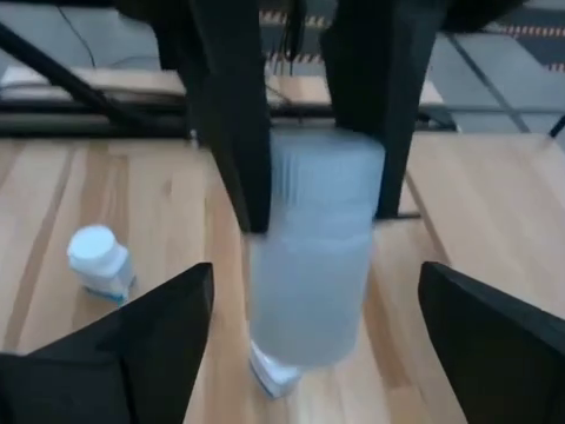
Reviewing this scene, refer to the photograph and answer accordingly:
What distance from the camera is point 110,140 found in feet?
1.869

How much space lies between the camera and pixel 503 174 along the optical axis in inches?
15.33

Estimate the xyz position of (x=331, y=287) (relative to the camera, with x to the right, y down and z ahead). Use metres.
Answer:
(0.013, 0.019, 0.098)

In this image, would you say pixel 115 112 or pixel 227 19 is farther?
pixel 115 112

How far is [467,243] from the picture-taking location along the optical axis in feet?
1.069

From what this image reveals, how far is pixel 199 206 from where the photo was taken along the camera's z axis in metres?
0.508

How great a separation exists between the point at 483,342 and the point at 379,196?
0.141ft

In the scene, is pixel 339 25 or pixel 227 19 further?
pixel 339 25

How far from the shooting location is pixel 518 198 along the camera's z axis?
0.369 metres

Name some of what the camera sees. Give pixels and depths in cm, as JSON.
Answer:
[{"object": "bottle", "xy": [312, 259], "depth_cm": 9.4}]

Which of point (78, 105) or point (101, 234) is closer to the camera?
point (101, 234)

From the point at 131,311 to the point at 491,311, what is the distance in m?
0.071

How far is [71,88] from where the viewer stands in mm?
501

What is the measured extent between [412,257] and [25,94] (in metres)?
0.625

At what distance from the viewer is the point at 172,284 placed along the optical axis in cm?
8.9

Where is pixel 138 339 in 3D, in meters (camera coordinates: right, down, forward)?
(-0.024, 0.021, 0.064)

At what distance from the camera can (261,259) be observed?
10.0 centimetres

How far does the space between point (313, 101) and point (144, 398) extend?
666 mm
